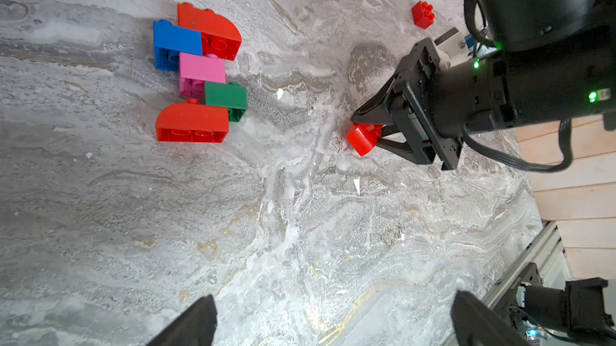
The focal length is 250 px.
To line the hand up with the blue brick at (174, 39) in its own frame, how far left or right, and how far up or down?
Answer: 12.0 cm to the left, 8.4 cm up.
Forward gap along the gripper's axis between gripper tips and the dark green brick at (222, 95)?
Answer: 13.6 cm.
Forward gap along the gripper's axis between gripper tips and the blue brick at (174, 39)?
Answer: 14.2 cm.
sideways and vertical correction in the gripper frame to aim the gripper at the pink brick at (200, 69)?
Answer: 10.4 cm to the left, 6.4 cm up.
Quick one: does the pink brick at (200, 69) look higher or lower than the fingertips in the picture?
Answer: Higher.
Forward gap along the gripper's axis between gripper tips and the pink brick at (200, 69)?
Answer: 14.0 cm.
